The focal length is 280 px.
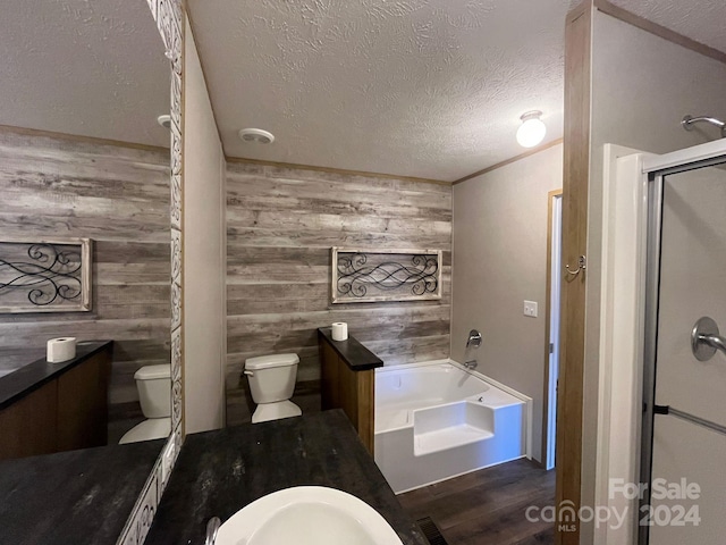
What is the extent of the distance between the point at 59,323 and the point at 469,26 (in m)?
1.50

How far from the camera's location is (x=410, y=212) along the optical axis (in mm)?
2908

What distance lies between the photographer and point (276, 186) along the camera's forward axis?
97.7 inches

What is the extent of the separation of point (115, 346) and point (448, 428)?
2.33m

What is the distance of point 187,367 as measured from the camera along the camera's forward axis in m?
1.06

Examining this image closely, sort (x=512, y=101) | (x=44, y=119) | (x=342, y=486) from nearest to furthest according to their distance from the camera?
(x=44, y=119)
(x=342, y=486)
(x=512, y=101)

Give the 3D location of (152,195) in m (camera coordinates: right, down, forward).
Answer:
(-0.51, -0.19, 0.69)

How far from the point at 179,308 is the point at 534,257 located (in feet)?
7.70

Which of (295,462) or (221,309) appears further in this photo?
(221,309)

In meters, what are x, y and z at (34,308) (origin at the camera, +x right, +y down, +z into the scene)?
(-0.49, 0.05, 0.42)

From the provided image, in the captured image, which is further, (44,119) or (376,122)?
(376,122)

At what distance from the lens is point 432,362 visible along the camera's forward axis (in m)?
3.03

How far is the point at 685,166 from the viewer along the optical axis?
998 mm

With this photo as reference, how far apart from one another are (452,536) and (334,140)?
2.58m

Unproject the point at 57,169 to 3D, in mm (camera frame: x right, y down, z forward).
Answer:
(-490, -165, 455)

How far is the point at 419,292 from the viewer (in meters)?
2.96

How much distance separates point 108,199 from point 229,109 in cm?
139

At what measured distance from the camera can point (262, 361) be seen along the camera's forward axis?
229cm

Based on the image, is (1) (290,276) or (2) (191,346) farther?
(1) (290,276)

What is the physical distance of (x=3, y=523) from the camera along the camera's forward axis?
40 centimetres

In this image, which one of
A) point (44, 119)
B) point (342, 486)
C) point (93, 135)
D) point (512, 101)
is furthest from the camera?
point (512, 101)

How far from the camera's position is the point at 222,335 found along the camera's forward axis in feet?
7.23

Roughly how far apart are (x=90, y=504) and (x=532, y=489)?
2.42 metres
